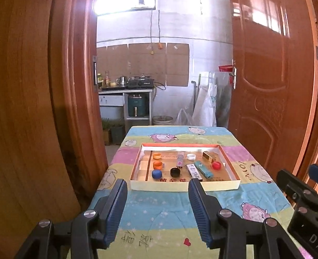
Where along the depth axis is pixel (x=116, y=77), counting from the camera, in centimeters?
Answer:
Depth: 228.4 centimeters.
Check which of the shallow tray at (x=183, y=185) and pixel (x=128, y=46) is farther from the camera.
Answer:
Pixel (x=128, y=46), it's more distant.
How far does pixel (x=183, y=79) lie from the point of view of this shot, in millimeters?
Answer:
Maybe 2291 millimeters.
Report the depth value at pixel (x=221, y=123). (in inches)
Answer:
About 72.5 inches from the camera.
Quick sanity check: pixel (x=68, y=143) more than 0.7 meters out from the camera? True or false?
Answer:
False.
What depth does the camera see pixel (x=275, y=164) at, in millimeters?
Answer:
Around 680 millimeters.
